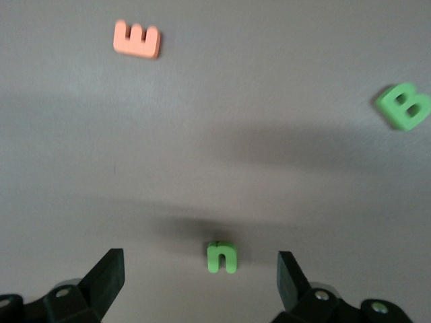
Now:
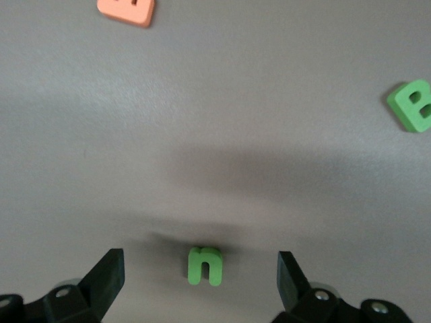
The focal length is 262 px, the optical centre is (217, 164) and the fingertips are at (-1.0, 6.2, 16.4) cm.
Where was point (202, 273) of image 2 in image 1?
[220, 263]
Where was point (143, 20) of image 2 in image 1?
[152, 53]
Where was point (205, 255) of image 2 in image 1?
[221, 248]
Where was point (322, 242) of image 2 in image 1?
[324, 232]
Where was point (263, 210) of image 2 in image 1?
[271, 202]
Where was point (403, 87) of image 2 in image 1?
[391, 90]
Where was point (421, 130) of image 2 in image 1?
[408, 128]
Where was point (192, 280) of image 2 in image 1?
[211, 269]
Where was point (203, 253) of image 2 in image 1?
[220, 246]
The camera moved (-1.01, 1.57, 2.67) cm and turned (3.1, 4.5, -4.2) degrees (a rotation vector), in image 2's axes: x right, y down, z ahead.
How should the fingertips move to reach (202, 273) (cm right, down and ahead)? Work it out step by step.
Same point in image 1: (220, 263)
Lens distortion: small
Without the rotation = (220, 263) rotated by (-3.1, -4.5, 4.2) degrees = (191, 279)
Parallax in x = 191 − 202 = -11 px
Pixels from centre = 191 − 217 = -26 px
Depth = (focal length × move right − pixels from centre × move ahead) / parallax = (262 × (-1.01) − (-26) × 2.67) / (-11) = (-264.62 − (-69.42)) / (-11) = -195.2 / (-11) = 17.7 cm
Right of the camera = (x − centre x) × depth / focal length = (202 − 217) × 17.7 / 262 = -1.0 cm
Down from the camera = (y − centre y) × depth / focal length = (273 − 164) × 17.7 / 262 = 7.4 cm
From the fingertips = (right, down, depth) − fingertips = (-1.0, 7.4, 17.7) − (-1.0, 6.2, 16.4) = (0.0, 1.2, 1.3) cm
Between the fingers? maybe
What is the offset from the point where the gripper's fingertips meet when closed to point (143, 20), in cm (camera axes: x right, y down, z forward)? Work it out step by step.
Same point in image 1: (152, 53)
Lens distortion: small
Without the rotation = (152, 53) rotated by (-3.1, -4.5, 4.2) degrees = (139, 62)
Parallax in y = 62 − 20 = 42 px
Pixels from centre = 62 − 164 = -102 px
Depth = (focal length × move down − pixels from centre × move ahead) / parallax = (262 × 1.57 − (-102) × 2.67) / 42 = (411.34 − (-272.34)) / 42 = 683.68 / 42 = 16.3 cm
Right of the camera ≈ -4.7 cm
Down from the camera ≈ -9.1 cm
From the fingertips = (right, down, depth) − fingertips = (-4.7, -9.1, 16.3) − (-1.0, 6.2, 16.4) = (-3.7, -15.3, -0.1) cm
Between the fingers? no
